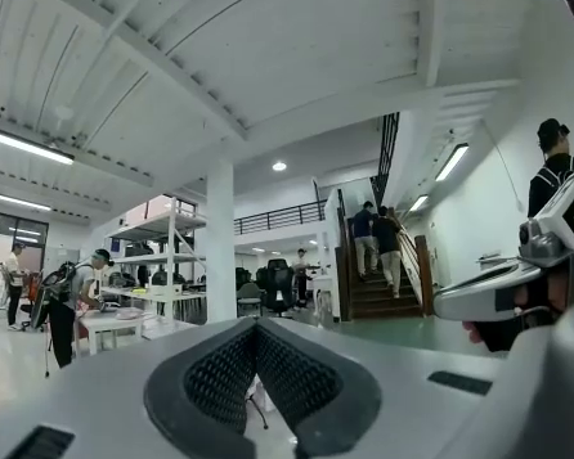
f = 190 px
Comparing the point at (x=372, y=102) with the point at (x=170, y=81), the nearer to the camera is the point at (x=170, y=81).
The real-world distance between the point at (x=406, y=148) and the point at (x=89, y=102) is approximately 12.8 feet.
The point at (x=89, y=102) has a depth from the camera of 3.6 feet.
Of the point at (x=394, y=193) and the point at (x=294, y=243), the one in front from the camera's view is the point at (x=394, y=193).
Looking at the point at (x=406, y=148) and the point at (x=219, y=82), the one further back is the point at (x=406, y=148).
